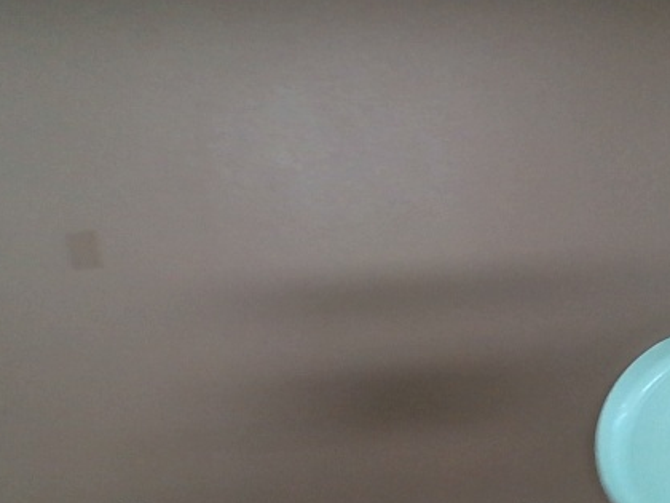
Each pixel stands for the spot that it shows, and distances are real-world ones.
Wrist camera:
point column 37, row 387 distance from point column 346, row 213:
28.1 centimeters
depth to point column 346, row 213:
47.4 centimeters
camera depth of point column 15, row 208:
48.9 centimeters
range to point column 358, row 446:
48.8 centimeters
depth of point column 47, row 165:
48.5 centimeters
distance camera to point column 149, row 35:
47.3 centimeters
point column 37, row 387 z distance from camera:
49.9 centimeters
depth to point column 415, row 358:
48.0 centimeters
